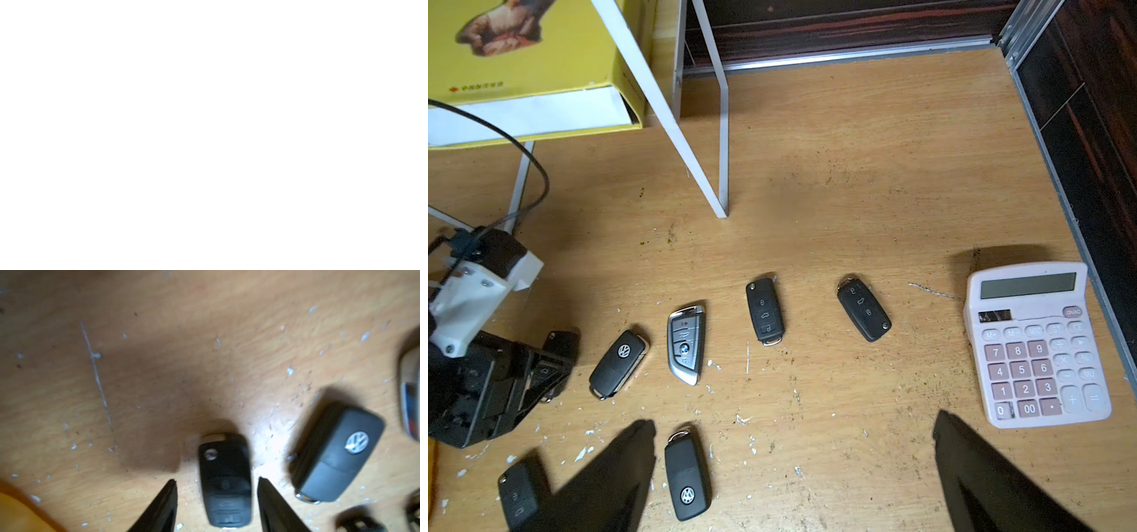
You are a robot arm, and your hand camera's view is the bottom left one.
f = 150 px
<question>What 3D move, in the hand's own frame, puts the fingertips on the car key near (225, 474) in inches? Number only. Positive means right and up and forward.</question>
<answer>(0.2, 0.6, -0.2)</answer>
